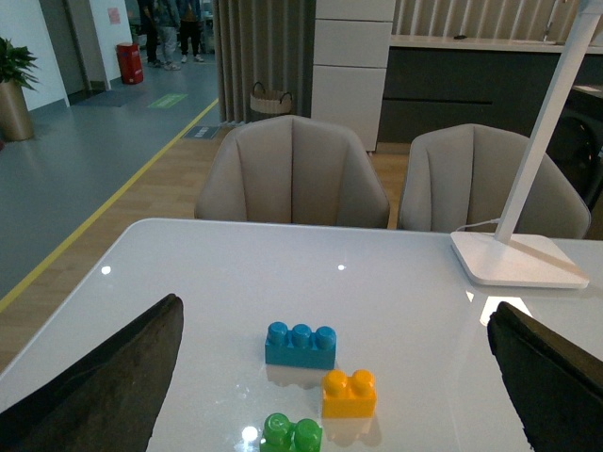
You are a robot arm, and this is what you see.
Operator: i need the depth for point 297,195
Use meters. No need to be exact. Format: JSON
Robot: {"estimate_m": 0.98}
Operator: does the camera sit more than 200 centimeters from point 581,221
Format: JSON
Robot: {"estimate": false}
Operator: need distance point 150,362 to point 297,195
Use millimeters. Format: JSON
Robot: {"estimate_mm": 904}
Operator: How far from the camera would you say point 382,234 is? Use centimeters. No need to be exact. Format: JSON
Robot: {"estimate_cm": 85}
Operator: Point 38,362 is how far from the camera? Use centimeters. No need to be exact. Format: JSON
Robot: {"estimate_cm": 52}
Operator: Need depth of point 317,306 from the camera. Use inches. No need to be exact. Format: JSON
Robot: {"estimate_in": 25}
